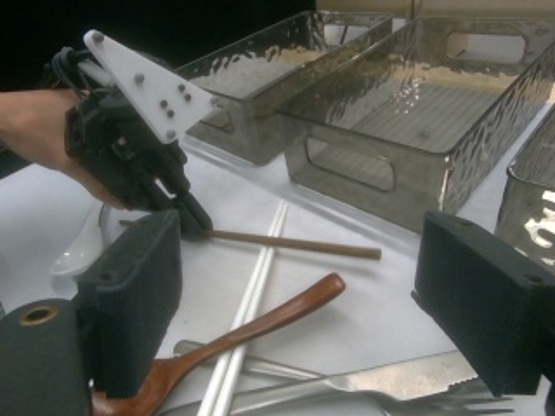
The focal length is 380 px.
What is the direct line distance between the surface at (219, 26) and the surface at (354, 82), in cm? 76 cm
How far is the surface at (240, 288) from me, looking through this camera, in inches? It's about 11 in away.
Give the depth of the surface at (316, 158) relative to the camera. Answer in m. Maybe 0.34 m.
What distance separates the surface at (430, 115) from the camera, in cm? The camera is 42 cm from the surface at (430, 115).
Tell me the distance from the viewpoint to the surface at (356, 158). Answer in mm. It's roughly 339 mm from the lens.
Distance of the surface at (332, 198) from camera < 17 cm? No.
